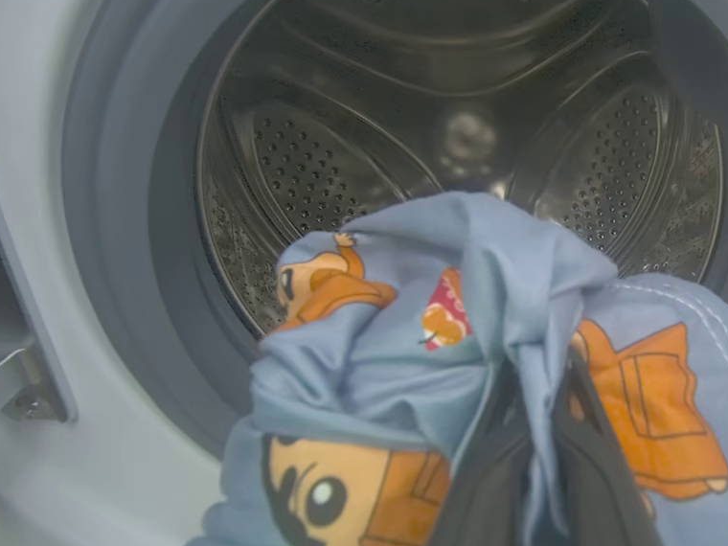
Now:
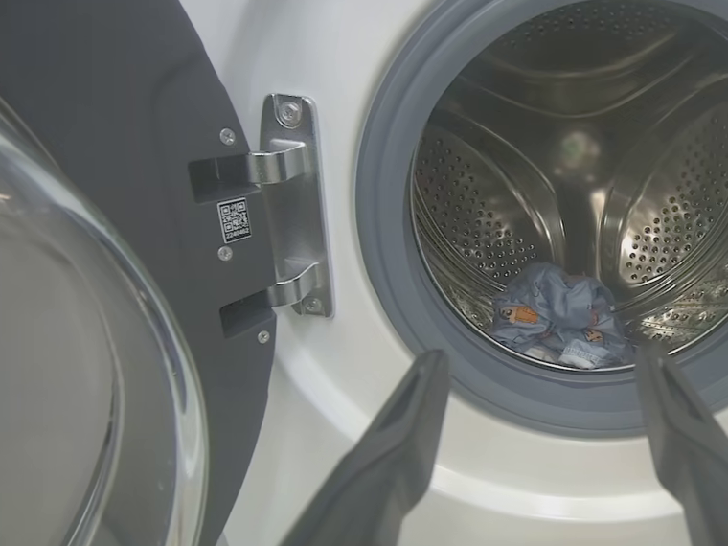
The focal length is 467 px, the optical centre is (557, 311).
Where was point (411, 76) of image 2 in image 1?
[121, 40]
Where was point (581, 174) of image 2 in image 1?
[474, 165]
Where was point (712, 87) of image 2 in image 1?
[624, 64]
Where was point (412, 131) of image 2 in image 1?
[141, 135]
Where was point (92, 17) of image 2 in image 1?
out of view
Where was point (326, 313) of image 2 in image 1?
[59, 415]
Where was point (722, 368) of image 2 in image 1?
hidden
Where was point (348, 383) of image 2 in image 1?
[122, 503]
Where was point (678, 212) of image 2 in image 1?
[589, 207]
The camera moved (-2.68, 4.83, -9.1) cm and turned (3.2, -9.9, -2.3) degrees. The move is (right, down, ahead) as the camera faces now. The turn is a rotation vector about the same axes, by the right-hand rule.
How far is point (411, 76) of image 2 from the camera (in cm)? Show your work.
Match in image 1: (121, 40)
Lens distortion: too large to triangulate
Estimated depth ≈ 25.5 cm
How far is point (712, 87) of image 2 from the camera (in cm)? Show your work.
Match in image 1: (624, 64)
Lens distortion: small
Without the rotation = (624, 64) rotated by (-3.2, 9.9, 2.3) degrees = (716, 91)
Parallax in x = 716 - 712 = 4 px, too small to triangulate
Estimated depth ≈ 56.8 cm
